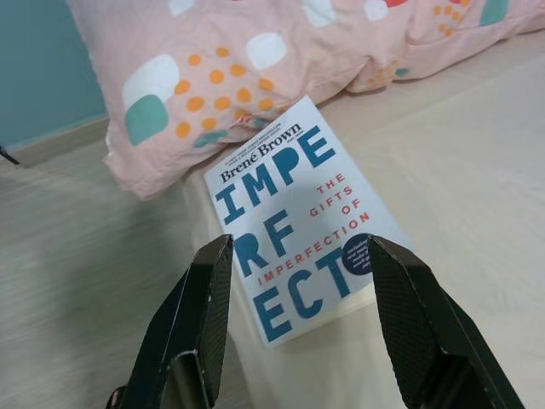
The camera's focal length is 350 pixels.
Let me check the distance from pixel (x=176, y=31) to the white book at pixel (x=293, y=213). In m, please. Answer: It's about 0.214 m.
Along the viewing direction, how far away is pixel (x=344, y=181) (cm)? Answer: Estimated at 30.8 cm.
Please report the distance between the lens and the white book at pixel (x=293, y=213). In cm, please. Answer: It's about 32.1 cm away.
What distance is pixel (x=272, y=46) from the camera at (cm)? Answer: The camera is 34.3 cm from pixel (x=272, y=46).
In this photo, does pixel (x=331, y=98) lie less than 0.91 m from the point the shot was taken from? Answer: yes
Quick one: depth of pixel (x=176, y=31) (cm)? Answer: Approximately 34.3 cm.
